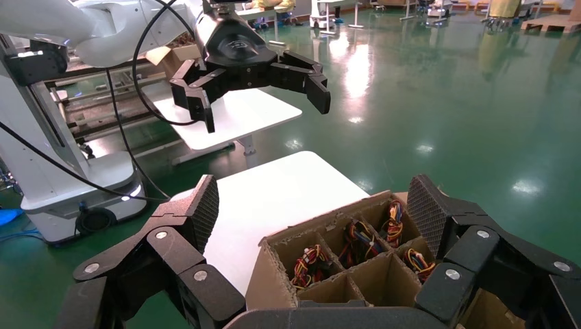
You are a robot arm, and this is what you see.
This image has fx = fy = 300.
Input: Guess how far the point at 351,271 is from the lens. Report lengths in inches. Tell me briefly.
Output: Measured from the camera, the point at 351,271 is 16.9 in away.
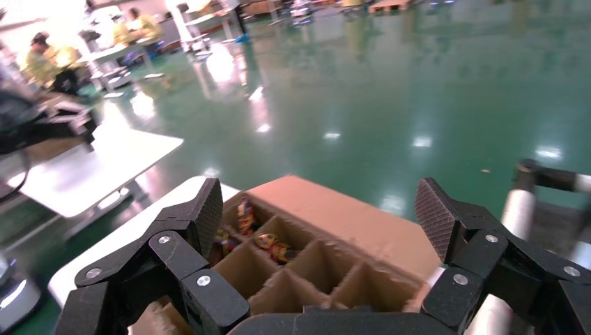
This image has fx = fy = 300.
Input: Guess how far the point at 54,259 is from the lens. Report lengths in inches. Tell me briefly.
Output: Measured from the camera, the point at 54,259 is 73.6 in away.
